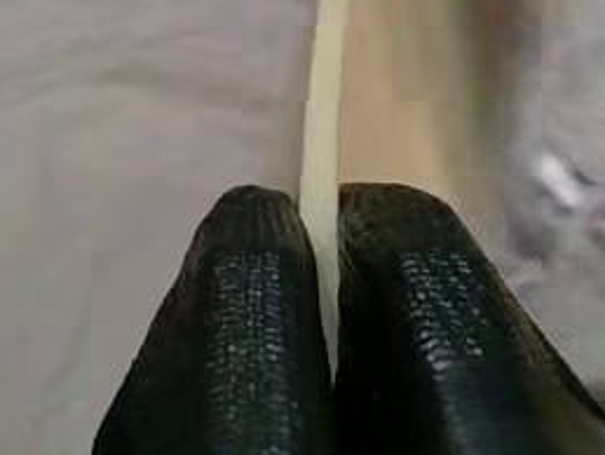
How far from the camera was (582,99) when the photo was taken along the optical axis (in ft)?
2.016

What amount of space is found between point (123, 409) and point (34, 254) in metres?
0.440

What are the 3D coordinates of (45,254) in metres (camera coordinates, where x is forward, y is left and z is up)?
(0.492, 0.135, -0.014)

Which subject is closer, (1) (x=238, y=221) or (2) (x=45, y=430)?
(1) (x=238, y=221)

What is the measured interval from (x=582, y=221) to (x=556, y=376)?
1.459 ft

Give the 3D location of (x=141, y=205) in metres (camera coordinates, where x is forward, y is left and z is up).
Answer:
(0.527, 0.090, 0.012)

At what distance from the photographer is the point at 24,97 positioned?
1.924ft

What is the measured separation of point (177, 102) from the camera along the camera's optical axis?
23.54 inches

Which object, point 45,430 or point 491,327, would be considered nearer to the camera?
point 491,327

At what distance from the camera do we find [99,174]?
54.3 cm

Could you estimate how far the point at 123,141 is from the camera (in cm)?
56.6

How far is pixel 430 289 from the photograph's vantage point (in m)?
0.072

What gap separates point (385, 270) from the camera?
75 millimetres

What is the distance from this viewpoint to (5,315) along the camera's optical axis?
1.510 feet

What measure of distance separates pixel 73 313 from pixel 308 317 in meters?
0.412

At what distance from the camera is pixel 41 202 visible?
0.520 m

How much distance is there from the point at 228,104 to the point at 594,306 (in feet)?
0.927

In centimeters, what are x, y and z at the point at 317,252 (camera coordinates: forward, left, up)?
(8.3, -0.1, -0.2)

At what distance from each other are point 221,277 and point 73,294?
1.371 ft

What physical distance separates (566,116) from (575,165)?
0.063 m

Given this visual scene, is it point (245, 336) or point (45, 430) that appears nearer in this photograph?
point (245, 336)
